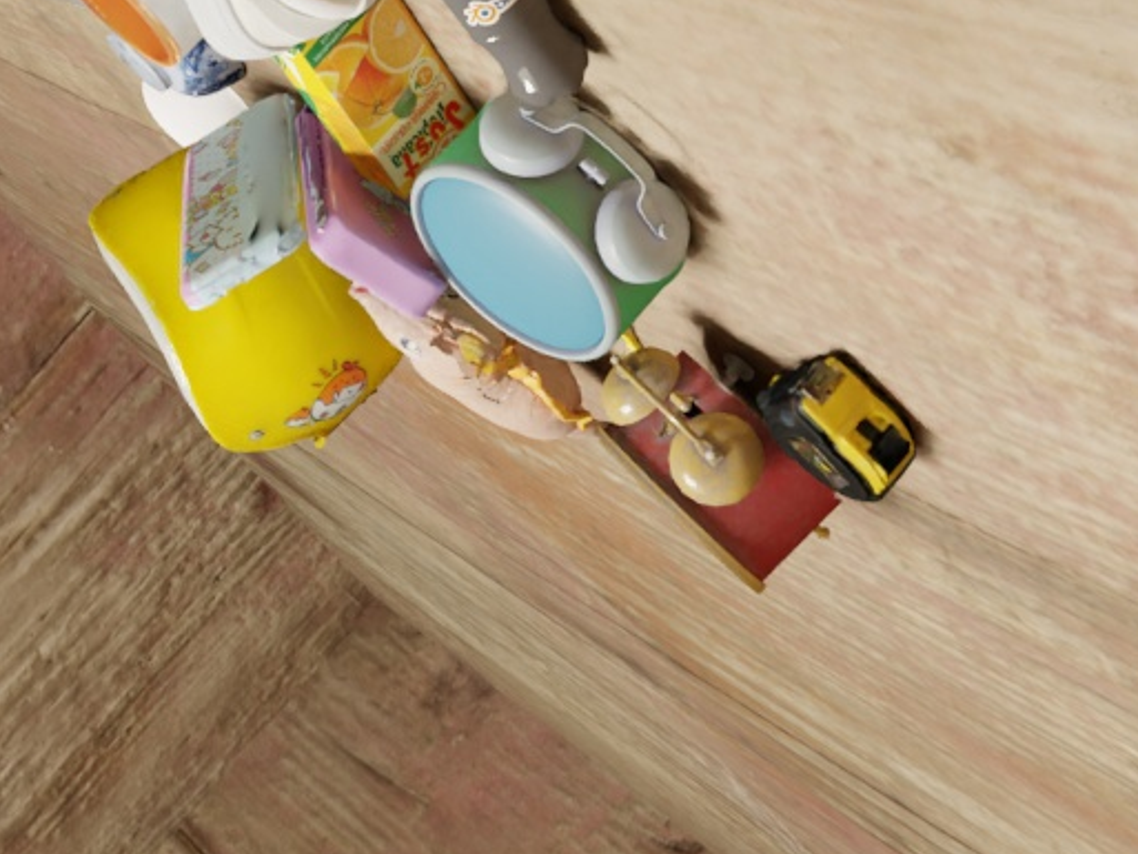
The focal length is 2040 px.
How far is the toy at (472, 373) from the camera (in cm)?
116.7
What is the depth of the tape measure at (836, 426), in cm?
95.0
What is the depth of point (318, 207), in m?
1.05
